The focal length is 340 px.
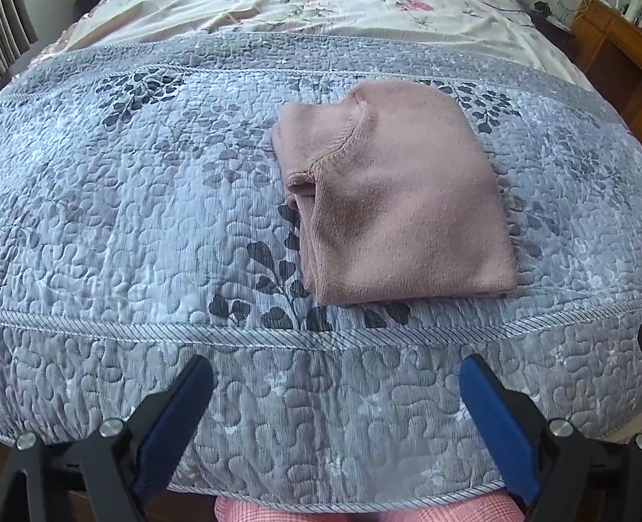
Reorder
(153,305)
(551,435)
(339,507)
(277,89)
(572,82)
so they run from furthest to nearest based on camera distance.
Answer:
1. (572,82)
2. (277,89)
3. (153,305)
4. (339,507)
5. (551,435)

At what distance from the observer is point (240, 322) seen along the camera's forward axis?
11.73 inches

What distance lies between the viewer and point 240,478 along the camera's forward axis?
239 mm

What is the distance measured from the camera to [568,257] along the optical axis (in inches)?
13.95

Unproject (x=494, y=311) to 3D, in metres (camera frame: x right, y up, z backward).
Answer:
(0.188, -0.054, -0.331)

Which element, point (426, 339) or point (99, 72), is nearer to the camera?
point (426, 339)

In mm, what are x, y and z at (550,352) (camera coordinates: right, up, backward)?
(249, -98, -297)

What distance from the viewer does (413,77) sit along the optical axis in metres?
0.57

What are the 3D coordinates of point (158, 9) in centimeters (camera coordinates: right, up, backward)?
(-46.3, 70.7, -67.2)

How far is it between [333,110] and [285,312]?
0.25m

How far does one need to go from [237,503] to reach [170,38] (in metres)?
0.85

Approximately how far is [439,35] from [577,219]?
575 mm

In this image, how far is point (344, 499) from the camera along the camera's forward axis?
9.37 inches

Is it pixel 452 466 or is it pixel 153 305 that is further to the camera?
pixel 153 305

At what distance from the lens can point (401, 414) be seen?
27.1 centimetres

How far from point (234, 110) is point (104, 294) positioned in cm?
32.1

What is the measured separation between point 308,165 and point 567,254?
343mm

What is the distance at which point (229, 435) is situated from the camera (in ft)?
0.82

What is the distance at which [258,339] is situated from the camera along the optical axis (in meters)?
0.29

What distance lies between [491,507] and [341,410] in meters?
0.17

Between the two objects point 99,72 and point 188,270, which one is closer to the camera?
point 188,270

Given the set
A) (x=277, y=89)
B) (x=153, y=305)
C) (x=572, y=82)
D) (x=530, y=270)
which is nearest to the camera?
(x=153, y=305)

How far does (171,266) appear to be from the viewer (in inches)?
12.38
